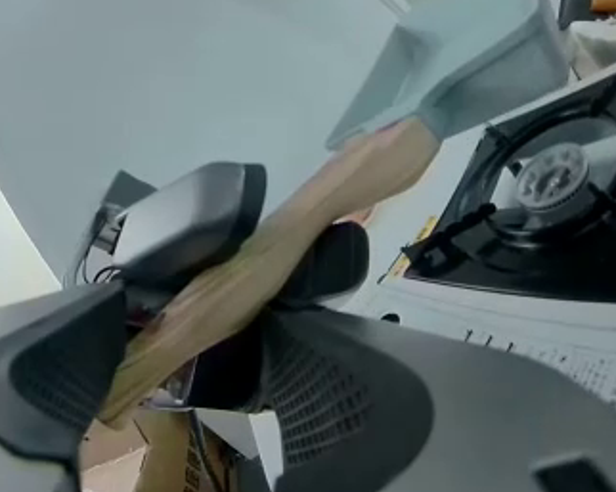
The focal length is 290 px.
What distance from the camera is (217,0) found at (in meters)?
1.02

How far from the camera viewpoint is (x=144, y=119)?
986mm

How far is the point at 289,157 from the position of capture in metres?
1.26

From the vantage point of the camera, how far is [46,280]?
1187 millimetres

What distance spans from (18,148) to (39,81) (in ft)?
1.12

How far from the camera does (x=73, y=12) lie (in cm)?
73.7

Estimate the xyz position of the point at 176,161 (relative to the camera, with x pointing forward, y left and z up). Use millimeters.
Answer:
(1070, 528, 332)

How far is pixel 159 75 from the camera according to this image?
3.210 ft

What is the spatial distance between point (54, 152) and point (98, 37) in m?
0.60

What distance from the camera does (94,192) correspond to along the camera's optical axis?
3.128 ft

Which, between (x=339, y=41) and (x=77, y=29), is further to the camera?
(x=339, y=41)

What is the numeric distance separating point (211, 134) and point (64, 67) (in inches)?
31.01

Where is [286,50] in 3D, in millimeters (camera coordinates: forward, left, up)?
(1195, 46, 914)

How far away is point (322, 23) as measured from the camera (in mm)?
1258

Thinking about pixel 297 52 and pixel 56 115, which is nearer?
pixel 56 115

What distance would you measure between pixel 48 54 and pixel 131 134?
24.33 inches

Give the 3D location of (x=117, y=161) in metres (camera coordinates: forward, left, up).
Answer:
(0.970, 0.767, 0.314)

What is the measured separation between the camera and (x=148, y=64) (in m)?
0.95

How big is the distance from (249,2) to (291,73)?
1.470 ft

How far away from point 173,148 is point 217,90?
0.33m
